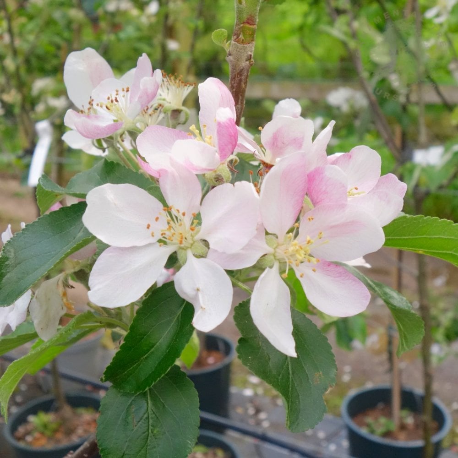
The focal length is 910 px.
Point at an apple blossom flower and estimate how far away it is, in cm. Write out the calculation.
Position in the image: (303, 253)
Endpoints: (294, 355), (303, 155)
Apparent size = sqrt((303 - 294)^2 + (355 - 155)^2) = 200 px
True size ≈ 5.2 cm
Distance = focal length * true size / apparent size = 910 * 5.2 / 200 = 23.7 cm
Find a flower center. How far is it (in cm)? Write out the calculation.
Position in the image: (296, 250)
Endpoints: (278, 259), (322, 236)
Apparent size = sqrt((322 - 278)^2 + (259 - 236)^2) = 50 px
True size ≈ 1.3 cm
Distance = focal length * true size / apparent size = 910 * 1.3 / 50 = 23.7 cm
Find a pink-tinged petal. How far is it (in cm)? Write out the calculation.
Position in the image: (273, 311)
Endpoints: (264, 270), (285, 354)
Apparent size = sqrt((285 - 264)^2 + (354 - 270)^2) = 87 px
True size ≈ 2.2 cm
Distance = focal length * true size / apparent size = 910 * 2.2 / 87 = 23.0 cm
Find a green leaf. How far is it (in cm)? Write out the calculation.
Position in the image: (289, 369)
Endpoints: (241, 302), (324, 412)
Apparent size = sqrt((324 - 241)^2 + (412 - 302)^2) = 138 px
True size ≈ 3.8 cm
Distance = focal length * true size / apparent size = 910 * 3.8 / 138 = 25.1 cm
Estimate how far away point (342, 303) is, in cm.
24.3
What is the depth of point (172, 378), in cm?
27.1
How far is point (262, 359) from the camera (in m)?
0.251
